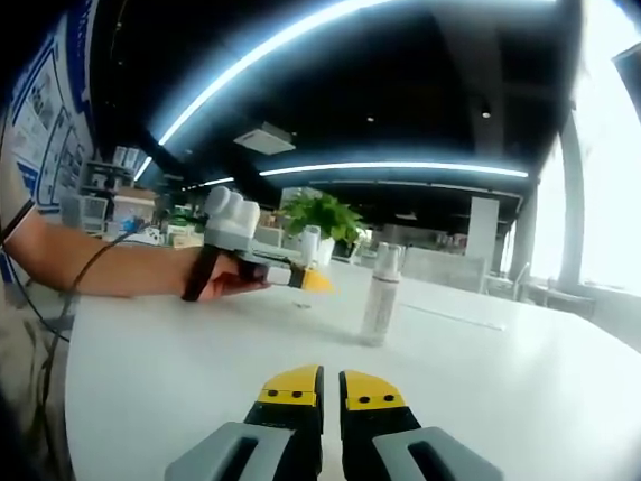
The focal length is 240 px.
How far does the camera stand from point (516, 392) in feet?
0.450

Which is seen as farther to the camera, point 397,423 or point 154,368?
point 154,368

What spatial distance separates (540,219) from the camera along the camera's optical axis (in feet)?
8.990

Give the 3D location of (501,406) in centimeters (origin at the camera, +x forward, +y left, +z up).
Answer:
(12.2, -15.4, -14.2)

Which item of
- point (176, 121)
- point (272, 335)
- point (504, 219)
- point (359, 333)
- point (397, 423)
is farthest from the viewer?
point (504, 219)

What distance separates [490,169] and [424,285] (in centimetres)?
371.7

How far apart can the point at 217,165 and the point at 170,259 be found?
593.5 cm

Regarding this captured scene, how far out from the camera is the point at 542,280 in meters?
1.761

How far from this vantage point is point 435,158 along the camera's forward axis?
365.3cm

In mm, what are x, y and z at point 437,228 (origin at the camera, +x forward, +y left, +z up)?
(5375, -2868, 335)

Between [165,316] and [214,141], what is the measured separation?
5054 millimetres

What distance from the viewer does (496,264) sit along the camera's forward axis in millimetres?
4612

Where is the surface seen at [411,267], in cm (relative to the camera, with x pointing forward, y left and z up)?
(122.2, -49.4, -14.3)

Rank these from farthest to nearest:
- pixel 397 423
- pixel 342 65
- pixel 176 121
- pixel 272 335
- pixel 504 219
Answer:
pixel 504 219, pixel 176 121, pixel 342 65, pixel 272 335, pixel 397 423

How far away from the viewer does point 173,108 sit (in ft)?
10.058

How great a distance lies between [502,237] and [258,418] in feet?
21.021

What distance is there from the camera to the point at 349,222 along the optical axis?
3.300ft

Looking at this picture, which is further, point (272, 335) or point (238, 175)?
point (238, 175)

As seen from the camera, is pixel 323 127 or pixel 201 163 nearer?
pixel 323 127

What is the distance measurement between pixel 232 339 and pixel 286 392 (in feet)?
0.555

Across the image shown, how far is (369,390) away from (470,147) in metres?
3.985

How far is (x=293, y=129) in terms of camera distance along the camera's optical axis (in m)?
3.755

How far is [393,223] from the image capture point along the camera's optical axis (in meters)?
5.641
